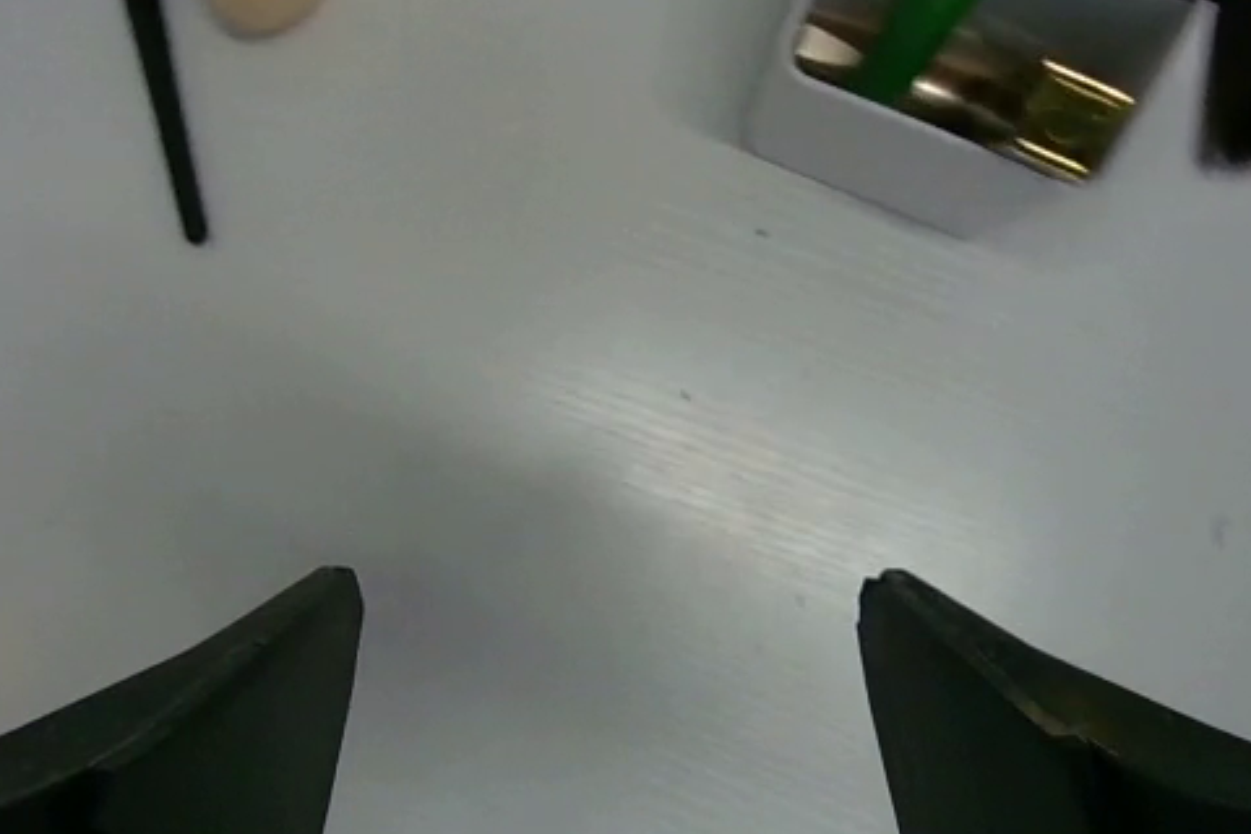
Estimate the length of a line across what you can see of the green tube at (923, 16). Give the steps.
Actual size ≈ 1.7 cm
Endpoints: (895, 2), (952, 32)
Size in the image = sqrt((952 - 895)^2 + (32 - 2)^2) = 64 px
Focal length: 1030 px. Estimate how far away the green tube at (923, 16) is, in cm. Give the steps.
Depth = focal length * actual size / size in the image = 1030 * 1.7 / 64 = 27.4 cm
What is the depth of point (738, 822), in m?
0.335
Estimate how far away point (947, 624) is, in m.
0.117
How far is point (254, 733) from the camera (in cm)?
10.6
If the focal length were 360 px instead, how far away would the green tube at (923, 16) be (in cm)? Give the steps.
Depth = focal length * actual size / size in the image = 360 * 1.7 / 64 = 9.6 cm
